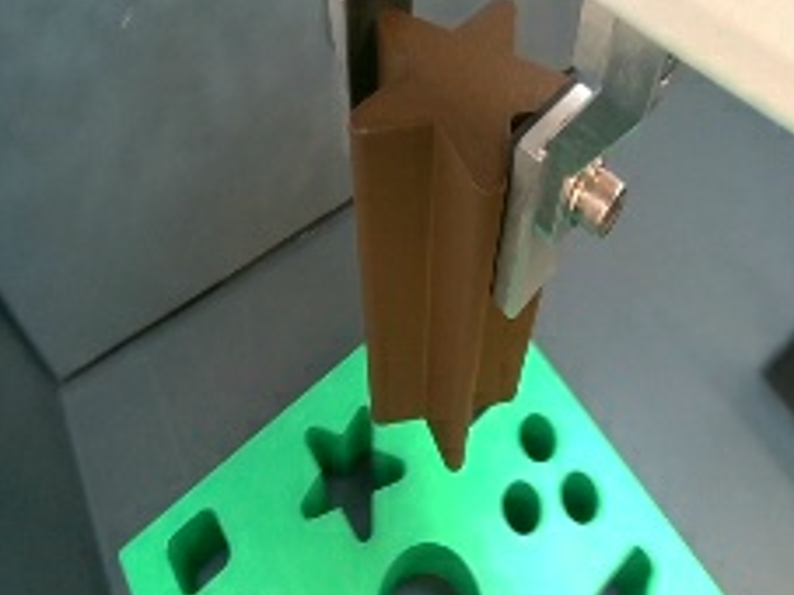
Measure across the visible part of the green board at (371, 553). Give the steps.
Real size ≈ 28.3 cm
Opposite edges: (124, 553), (690, 553)
Apparent size = 690 - 124 = 566 px
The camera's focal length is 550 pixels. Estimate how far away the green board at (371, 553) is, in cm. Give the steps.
Distance from the camera = focal length · real size / apparent size = 550 · 28.3 / 566 = 27.5 cm
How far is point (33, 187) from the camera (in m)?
0.329
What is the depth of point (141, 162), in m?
0.353
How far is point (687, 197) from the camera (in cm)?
44.1
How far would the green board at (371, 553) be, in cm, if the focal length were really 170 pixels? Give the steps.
Distance from the camera = focal length · real size / apparent size = 170 · 28.3 / 566 = 8.5 cm
